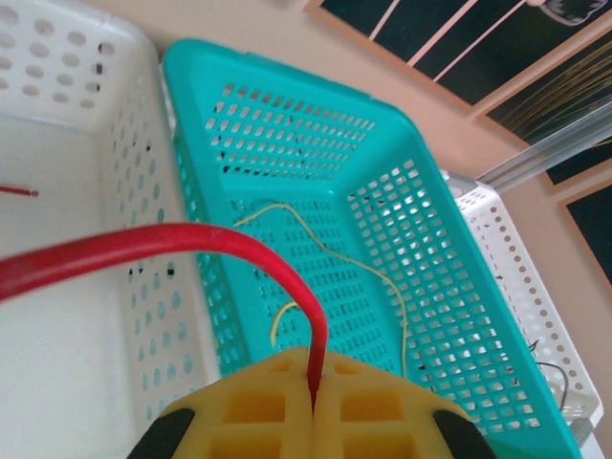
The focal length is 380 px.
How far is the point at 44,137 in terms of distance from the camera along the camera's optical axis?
0.23 meters

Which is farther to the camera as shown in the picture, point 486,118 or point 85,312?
point 486,118

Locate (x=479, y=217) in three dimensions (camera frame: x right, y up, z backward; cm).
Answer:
(25.3, 2.0, -54.3)

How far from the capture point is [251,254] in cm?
5.5

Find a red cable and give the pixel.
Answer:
[191, 239]

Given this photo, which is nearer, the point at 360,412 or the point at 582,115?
the point at 360,412

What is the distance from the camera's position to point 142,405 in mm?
197

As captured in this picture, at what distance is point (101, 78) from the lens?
0.756 feet

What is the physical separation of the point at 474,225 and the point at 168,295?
0.48 metres

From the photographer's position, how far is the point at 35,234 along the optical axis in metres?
0.21

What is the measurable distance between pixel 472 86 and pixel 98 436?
53.6 cm

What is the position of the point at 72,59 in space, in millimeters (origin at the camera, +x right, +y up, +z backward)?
(-133, 99, -215)

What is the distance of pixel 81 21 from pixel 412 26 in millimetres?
306

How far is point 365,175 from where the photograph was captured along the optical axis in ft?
1.27

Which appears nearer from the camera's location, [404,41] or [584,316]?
[404,41]

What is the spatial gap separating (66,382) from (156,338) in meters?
0.05

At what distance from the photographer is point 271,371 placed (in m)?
0.08

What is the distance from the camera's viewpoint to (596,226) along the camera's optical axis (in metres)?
0.66
